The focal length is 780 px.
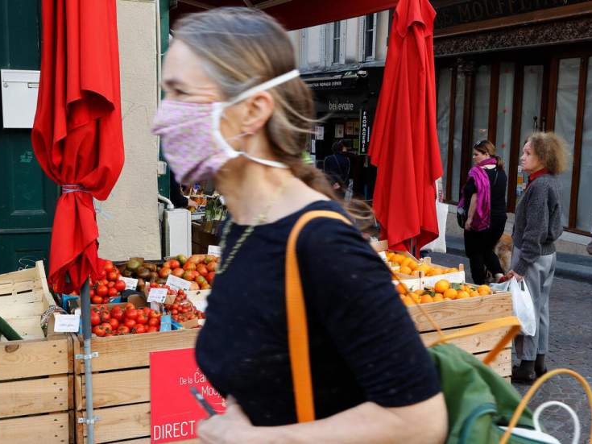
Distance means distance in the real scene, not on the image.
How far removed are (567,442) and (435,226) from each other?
6.20 feet

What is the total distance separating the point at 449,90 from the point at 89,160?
43.2 ft

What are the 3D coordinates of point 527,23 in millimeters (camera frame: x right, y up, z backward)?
(3798, 3256, -12679)

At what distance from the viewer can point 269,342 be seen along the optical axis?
120 cm

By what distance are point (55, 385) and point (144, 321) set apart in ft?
2.16

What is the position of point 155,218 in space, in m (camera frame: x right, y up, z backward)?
(-1.29, 0.03, -7.16)

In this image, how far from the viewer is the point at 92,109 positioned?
371 cm

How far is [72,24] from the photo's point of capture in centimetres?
363

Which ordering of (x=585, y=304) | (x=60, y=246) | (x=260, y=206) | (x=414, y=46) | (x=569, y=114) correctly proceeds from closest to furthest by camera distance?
(x=260, y=206) → (x=60, y=246) → (x=414, y=46) → (x=585, y=304) → (x=569, y=114)

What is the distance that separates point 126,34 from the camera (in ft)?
22.8

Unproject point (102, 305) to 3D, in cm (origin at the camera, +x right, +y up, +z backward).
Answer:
(-115, -50, -469)

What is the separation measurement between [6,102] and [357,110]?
677 inches

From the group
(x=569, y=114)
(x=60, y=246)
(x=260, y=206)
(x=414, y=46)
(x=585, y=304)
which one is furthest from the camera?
(x=569, y=114)

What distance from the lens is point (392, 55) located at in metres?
5.94

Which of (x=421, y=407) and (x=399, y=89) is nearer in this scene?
(x=421, y=407)

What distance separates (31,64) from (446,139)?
11.3 m

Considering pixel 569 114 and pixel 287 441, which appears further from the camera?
pixel 569 114

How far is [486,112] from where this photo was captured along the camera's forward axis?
49.0 feet

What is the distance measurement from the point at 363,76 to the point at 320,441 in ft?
67.1

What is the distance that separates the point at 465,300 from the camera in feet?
16.3

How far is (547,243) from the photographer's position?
6.10 m

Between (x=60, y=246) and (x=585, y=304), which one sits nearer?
(x=60, y=246)

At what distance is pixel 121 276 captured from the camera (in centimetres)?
565
